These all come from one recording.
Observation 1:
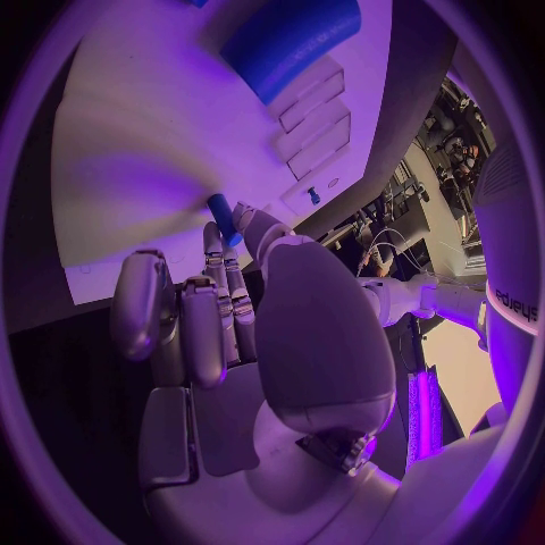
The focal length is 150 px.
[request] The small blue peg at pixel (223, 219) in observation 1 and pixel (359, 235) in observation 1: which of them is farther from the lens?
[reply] pixel (359, 235) in observation 1
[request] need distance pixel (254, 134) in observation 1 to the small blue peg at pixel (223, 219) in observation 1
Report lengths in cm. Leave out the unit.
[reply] 6.3
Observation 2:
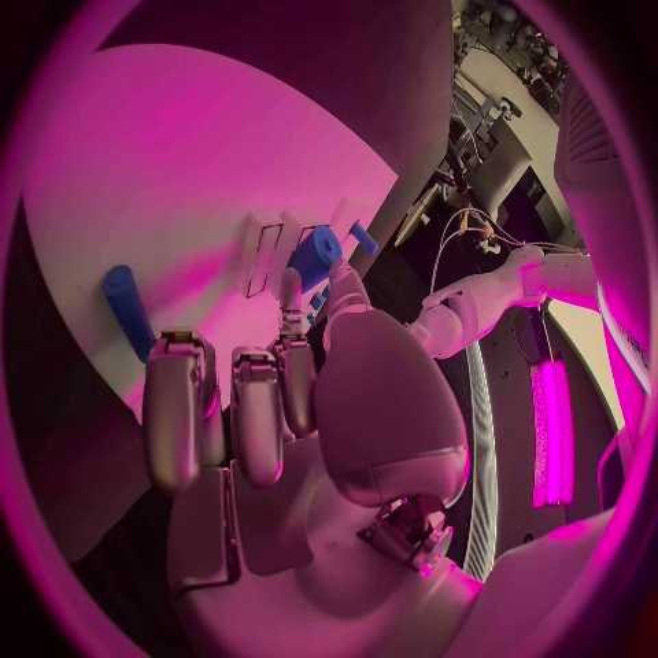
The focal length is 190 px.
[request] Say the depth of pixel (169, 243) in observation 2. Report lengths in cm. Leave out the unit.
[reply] 6.8
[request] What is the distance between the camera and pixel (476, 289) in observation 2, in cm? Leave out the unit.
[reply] 30.7
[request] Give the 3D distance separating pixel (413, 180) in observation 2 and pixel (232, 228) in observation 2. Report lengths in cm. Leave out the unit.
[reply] 45.1
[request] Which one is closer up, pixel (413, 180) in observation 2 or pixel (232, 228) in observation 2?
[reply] pixel (232, 228) in observation 2
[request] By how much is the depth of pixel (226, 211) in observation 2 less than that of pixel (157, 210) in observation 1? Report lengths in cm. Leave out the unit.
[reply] 2.4
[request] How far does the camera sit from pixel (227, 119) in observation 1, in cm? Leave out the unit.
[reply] 8.2
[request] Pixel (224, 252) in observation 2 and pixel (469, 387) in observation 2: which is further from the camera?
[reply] pixel (469, 387) in observation 2
